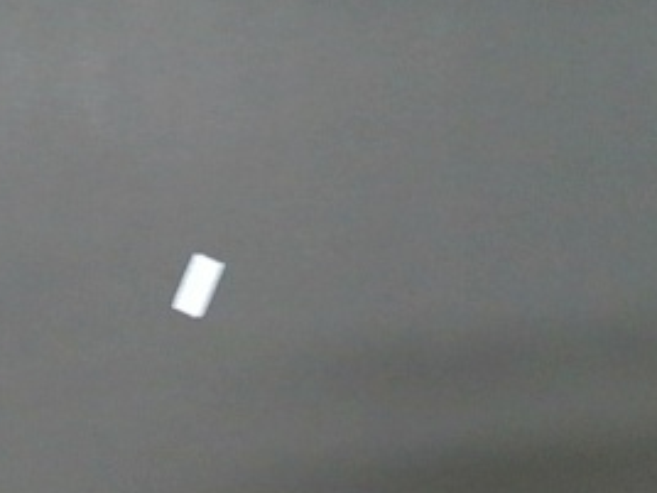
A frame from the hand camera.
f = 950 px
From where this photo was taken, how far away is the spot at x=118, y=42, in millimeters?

I'd estimate 573 mm.

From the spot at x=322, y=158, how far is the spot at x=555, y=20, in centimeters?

They're about 15.3 cm apart.

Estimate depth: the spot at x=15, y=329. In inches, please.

23.1 in from the camera.

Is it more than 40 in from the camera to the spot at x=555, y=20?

no

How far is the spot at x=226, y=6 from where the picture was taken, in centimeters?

It's roughly 57.4 cm from the lens.

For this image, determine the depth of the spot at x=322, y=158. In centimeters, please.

Its depth is about 58.6 cm.

